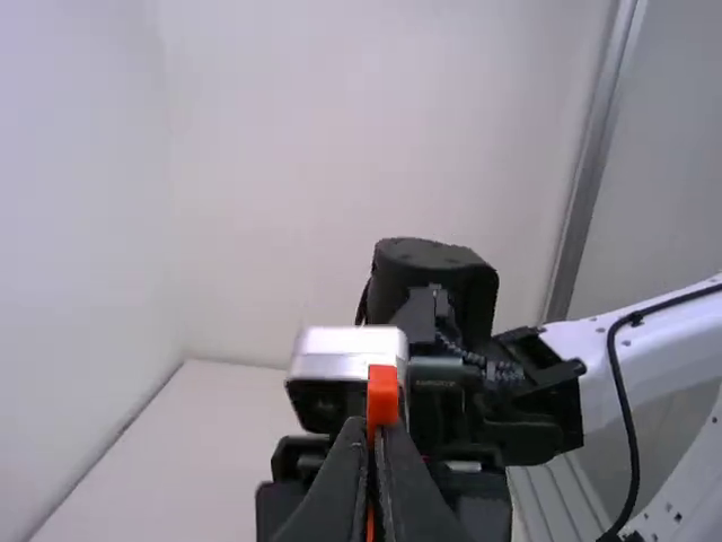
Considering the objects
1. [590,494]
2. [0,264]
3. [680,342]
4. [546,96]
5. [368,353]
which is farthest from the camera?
[546,96]

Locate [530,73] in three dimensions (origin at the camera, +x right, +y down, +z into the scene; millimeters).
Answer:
(279, -351, 763)

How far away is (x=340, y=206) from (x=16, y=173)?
0.500 meters

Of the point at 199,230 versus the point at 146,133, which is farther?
the point at 199,230

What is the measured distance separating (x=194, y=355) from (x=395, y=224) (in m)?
0.549

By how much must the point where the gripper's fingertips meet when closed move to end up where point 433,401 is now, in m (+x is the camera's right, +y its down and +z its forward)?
(0.024, 0.014, 0.076)

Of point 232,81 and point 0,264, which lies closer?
point 0,264

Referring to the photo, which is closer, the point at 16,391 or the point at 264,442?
the point at 16,391

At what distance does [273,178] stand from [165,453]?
1.717 ft

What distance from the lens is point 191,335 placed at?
0.987m

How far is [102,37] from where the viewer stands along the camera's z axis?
64.7 cm

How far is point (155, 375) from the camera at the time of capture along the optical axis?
0.881 m

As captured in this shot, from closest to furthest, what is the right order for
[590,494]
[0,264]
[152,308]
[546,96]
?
[0,264]
[590,494]
[546,96]
[152,308]

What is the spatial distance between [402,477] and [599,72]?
2.793 ft

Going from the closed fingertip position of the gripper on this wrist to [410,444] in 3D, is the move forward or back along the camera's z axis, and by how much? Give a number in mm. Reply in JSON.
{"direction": "back", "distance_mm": 19}

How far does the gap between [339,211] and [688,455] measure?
0.658 metres

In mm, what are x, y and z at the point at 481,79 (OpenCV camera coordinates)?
(194, -344, 770)

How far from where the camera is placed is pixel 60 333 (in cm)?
61.6

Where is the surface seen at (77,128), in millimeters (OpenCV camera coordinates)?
(-415, -208, 616)

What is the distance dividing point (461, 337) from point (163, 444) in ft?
2.258

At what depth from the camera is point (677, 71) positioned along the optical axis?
68.0 cm

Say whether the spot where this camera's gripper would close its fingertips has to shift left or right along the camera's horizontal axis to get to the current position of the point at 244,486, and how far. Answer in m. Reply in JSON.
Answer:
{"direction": "left", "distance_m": 0.198}

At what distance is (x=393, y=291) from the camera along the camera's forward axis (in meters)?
0.242

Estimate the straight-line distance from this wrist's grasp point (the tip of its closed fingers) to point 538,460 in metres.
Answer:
0.208

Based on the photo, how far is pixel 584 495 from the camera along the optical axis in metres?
0.675

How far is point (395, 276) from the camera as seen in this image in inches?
9.41

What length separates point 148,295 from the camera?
83.3cm
